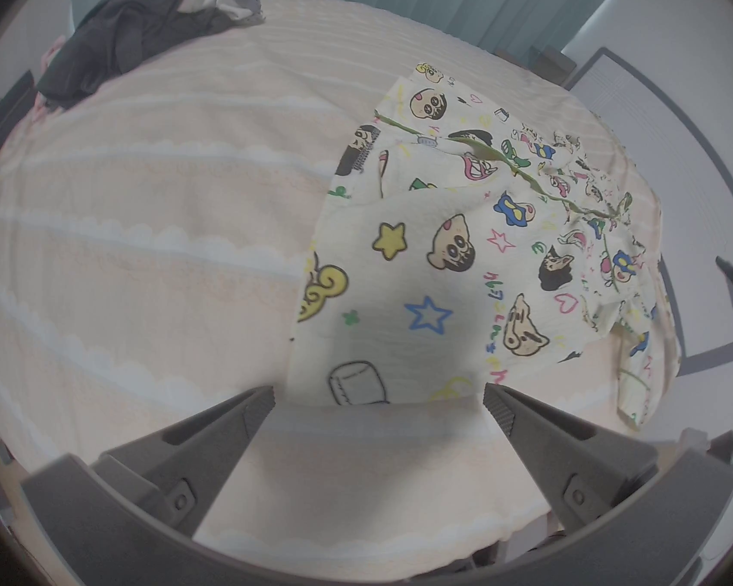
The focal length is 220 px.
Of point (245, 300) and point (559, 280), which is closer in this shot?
point (245, 300)

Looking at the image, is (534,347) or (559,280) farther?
(559,280)

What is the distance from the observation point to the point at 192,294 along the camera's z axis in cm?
9.8

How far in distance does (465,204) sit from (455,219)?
1.8 centimetres

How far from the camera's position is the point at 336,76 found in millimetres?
186

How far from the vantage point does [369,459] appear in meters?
0.10

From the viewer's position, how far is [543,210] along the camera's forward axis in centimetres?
18.9

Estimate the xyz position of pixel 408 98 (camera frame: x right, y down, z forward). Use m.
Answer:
(0.041, -0.196, 0.175)

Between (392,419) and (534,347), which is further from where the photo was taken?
(534,347)

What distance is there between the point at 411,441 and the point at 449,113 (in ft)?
1.01

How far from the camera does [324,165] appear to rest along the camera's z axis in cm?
14.1

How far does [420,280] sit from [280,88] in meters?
0.23

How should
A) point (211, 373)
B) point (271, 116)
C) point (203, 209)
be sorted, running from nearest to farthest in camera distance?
point (211, 373)
point (203, 209)
point (271, 116)

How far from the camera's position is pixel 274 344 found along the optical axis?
10.2 centimetres

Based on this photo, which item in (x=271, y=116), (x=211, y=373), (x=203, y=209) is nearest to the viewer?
(x=211, y=373)

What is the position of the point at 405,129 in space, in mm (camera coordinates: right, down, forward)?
(36, -152, 175)

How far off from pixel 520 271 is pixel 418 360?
0.374 ft

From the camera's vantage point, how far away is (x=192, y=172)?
11.6 cm

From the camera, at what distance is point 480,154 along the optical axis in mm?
183

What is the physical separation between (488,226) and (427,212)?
60 millimetres

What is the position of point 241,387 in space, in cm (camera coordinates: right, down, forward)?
(-5.8, 4.5, 9.3)

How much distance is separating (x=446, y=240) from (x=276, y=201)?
4.46 inches

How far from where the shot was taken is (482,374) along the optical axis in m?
0.12
